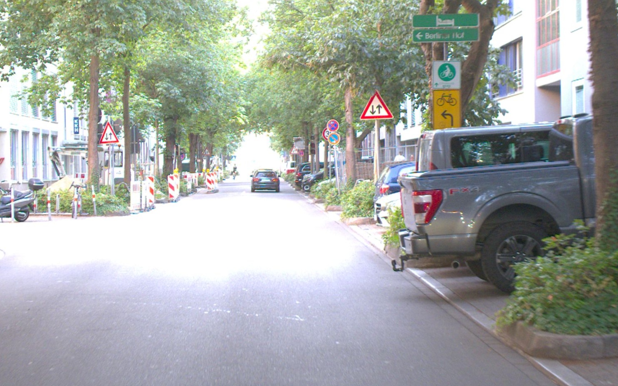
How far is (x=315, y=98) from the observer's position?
68580 mm

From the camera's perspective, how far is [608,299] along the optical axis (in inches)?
455

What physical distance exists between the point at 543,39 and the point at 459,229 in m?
31.4

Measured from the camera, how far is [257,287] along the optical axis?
1747 centimetres

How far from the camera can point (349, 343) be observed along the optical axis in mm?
12237

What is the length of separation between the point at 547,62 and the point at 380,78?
1238cm

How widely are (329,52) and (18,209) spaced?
36.5ft

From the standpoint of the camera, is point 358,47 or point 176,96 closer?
point 358,47

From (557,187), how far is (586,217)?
1.51 ft

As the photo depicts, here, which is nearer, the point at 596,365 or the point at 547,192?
the point at 596,365

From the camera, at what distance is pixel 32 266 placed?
70.8 feet

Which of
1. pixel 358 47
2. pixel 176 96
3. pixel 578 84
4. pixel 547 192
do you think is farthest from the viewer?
pixel 176 96

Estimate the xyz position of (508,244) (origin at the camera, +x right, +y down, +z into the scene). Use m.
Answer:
(2.24, 0.58, 16.06)

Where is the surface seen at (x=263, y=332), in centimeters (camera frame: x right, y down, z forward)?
(-42, 127, 1305)

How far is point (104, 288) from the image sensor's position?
17.4m

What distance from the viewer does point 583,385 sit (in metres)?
10.0

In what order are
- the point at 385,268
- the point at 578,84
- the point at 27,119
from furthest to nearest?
the point at 27,119 > the point at 578,84 > the point at 385,268

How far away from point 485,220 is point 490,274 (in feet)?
6.17

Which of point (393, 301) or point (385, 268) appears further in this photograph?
point (385, 268)

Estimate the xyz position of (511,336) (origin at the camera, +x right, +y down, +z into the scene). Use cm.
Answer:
(173, 122, 1223)

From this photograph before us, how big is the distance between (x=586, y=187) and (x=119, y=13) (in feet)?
93.1

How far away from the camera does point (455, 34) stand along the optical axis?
21196 millimetres

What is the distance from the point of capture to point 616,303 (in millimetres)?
11375
